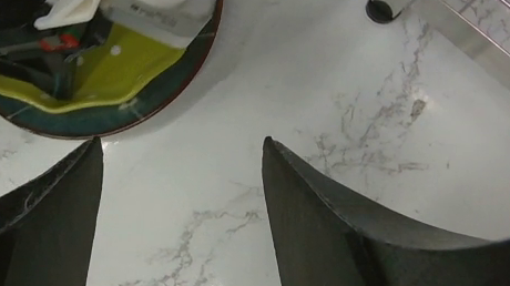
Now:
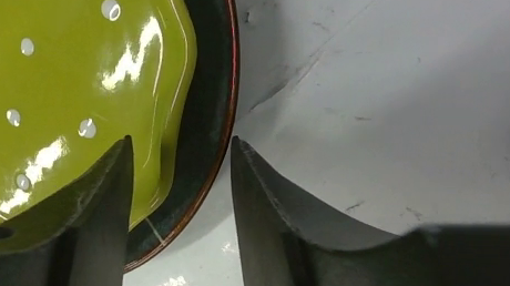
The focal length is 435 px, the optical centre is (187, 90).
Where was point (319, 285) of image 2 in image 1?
on the gripper
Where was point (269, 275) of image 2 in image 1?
on the gripper
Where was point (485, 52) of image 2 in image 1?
[315, 50]
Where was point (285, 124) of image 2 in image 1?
[230, 94]
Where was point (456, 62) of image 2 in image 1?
[305, 55]
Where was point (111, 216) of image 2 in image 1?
on the gripper
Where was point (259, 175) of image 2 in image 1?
on the gripper
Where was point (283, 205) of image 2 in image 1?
on the gripper
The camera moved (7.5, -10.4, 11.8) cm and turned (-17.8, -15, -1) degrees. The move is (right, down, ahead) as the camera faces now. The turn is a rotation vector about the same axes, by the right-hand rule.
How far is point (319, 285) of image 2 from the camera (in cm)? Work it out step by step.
Match in image 1: it moves with the camera, so can't triangulate
Depth by eye ~ 5.2 cm
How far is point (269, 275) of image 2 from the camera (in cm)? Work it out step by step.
Match in image 1: it moves with the camera, so can't triangulate
Depth by eye ~ 8.0 cm
